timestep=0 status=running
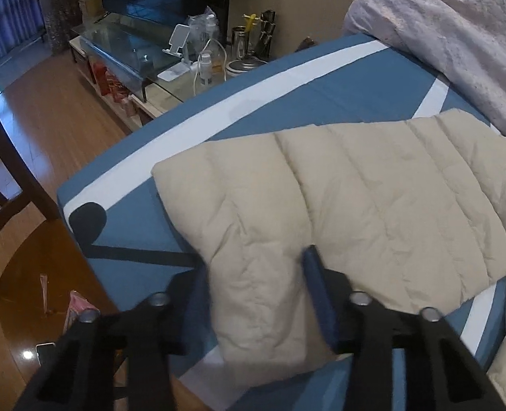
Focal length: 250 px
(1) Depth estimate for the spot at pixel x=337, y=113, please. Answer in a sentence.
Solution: The spot at pixel x=337, y=113 has a depth from the camera of 202 mm.
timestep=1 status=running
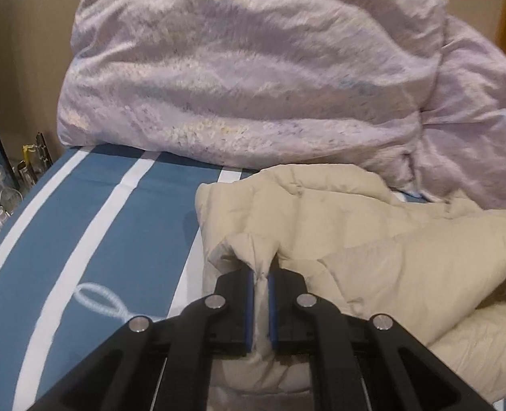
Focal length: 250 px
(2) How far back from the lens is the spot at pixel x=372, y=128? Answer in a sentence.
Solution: The spot at pixel x=372, y=128 has a depth from the camera of 310 mm.
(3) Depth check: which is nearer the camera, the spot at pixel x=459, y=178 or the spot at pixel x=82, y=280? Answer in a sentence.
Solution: Of the spot at pixel x=459, y=178 and the spot at pixel x=82, y=280, the shallower in depth is the spot at pixel x=82, y=280.
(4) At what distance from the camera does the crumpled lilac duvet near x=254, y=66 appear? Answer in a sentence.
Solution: Seen from the camera, the crumpled lilac duvet near x=254, y=66 lies at a depth of 283 mm.
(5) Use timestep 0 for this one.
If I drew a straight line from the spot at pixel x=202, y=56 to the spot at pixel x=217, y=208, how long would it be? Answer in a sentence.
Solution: The Euclidean distance from the spot at pixel x=202, y=56 to the spot at pixel x=217, y=208 measures 671 mm.
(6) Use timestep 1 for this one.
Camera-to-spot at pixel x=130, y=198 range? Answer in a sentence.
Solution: The spot at pixel x=130, y=198 has a depth from the camera of 290 mm.
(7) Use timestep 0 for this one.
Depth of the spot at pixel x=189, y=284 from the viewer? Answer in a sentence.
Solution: The range from the camera to the spot at pixel x=189, y=284 is 90 mm.
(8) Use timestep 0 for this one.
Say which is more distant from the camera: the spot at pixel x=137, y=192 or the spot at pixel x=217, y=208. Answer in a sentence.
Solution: Of the spot at pixel x=137, y=192 and the spot at pixel x=217, y=208, the one with the larger depth is the spot at pixel x=137, y=192.
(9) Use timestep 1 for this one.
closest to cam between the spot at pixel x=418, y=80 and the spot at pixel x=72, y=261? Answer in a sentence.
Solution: Between the spot at pixel x=72, y=261 and the spot at pixel x=418, y=80, the nearer to the camera turns out to be the spot at pixel x=72, y=261.
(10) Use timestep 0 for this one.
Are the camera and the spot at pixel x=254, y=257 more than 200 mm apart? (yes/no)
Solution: no
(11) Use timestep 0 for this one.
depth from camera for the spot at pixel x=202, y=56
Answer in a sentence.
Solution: The estimated depth of the spot at pixel x=202, y=56 from the camera is 615 mm.
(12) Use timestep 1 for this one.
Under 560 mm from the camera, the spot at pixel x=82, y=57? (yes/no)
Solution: yes
